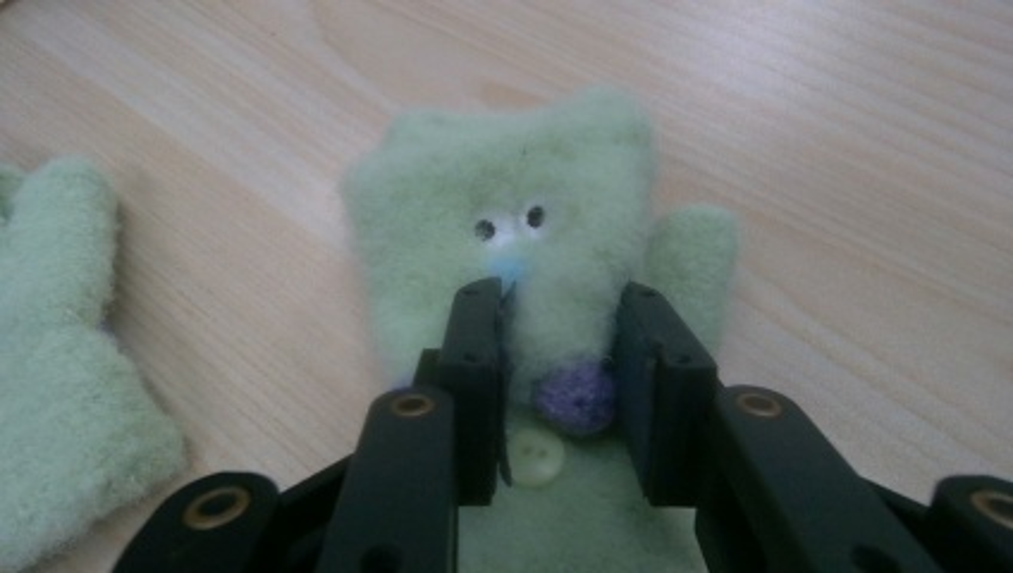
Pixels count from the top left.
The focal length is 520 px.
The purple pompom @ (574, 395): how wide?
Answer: Something like 1.2 centimeters.
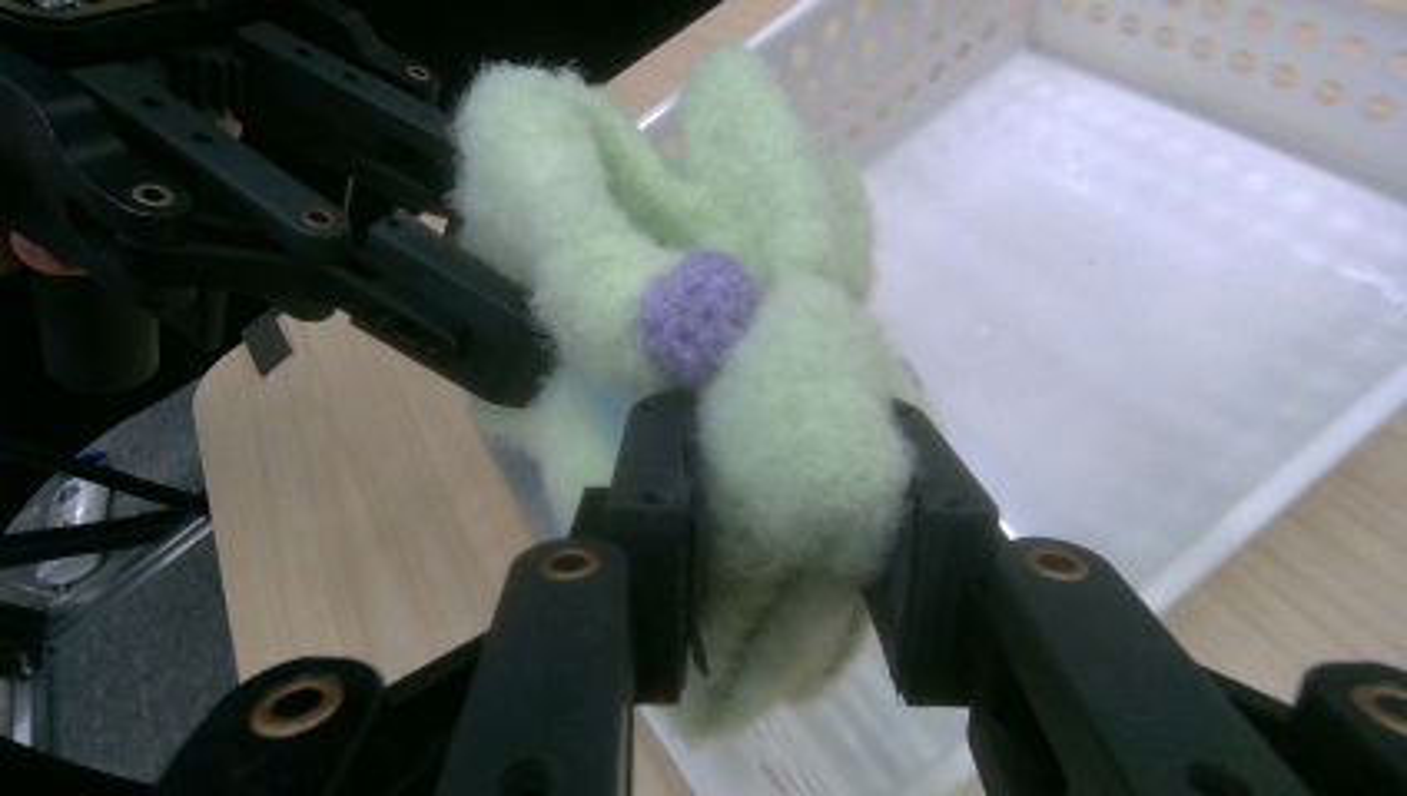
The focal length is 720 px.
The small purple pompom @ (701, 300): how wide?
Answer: Something like 1.7 centimeters.
